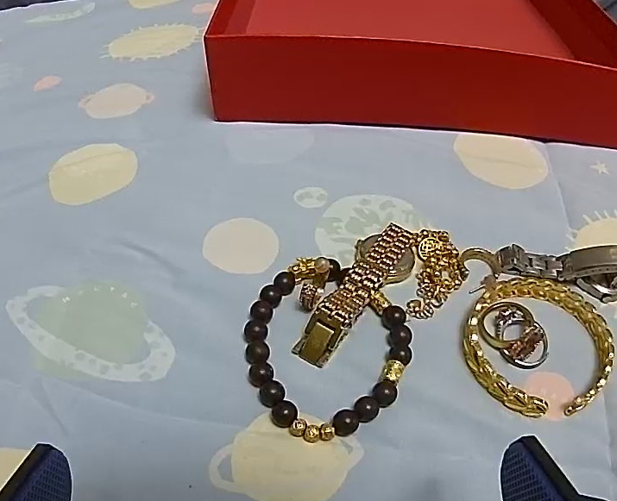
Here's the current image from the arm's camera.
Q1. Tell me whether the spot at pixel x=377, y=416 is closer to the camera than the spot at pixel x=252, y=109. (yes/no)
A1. yes

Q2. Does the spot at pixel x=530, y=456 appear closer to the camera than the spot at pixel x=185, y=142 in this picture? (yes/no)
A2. yes

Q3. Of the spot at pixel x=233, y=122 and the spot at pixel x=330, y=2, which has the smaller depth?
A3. the spot at pixel x=233, y=122

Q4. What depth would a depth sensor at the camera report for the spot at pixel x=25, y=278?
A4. ~0.196 m

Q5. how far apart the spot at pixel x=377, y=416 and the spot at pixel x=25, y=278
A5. ~0.147 m

